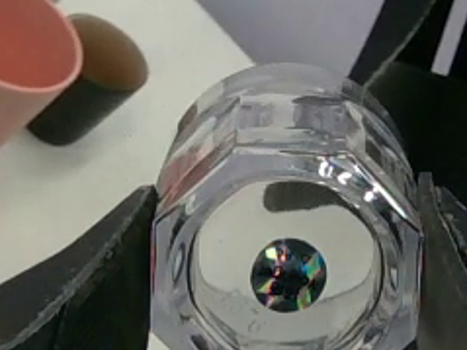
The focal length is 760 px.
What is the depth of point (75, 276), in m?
0.10
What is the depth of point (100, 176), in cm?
56.0
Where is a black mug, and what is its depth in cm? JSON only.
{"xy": [116, 71], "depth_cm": 54.9}
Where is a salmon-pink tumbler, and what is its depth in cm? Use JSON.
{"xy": [12, 51], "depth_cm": 44.5}
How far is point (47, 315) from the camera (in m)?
0.08
